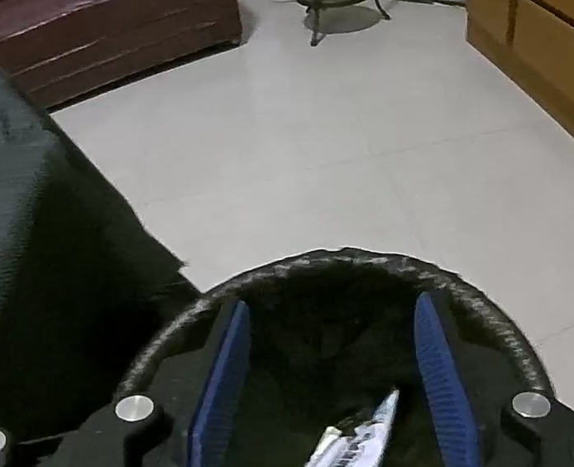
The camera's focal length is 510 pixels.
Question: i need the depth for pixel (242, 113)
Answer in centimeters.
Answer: 139.0 cm

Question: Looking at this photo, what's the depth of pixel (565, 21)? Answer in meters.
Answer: 0.968 m

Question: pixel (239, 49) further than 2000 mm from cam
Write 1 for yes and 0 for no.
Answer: 0

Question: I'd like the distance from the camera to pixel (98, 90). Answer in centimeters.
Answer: 162.8 cm

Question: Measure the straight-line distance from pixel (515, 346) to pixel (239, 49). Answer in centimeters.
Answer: 164.6 cm

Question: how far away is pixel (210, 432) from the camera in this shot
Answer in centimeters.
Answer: 7.9 cm

